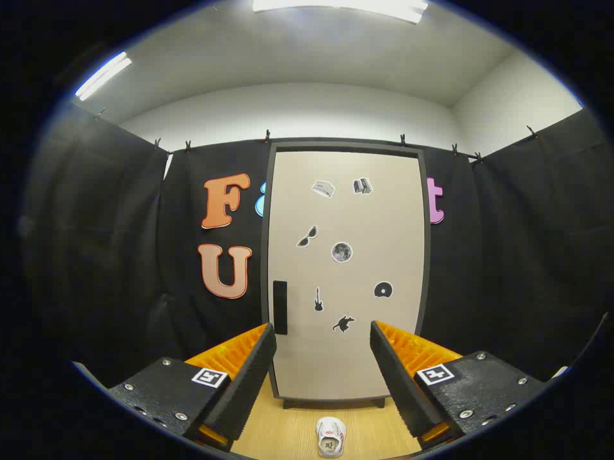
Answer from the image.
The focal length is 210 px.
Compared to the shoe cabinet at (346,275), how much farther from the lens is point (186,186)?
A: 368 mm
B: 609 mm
B
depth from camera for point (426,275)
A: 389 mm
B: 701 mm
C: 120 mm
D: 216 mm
A
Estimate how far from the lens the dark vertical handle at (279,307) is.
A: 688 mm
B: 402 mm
B
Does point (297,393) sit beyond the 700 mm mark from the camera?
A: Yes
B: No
B
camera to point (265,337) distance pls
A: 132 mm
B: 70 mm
A
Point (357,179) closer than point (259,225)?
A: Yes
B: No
A
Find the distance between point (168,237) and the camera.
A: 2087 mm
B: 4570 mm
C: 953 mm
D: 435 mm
C
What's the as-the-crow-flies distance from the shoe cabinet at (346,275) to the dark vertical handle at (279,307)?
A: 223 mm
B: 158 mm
B
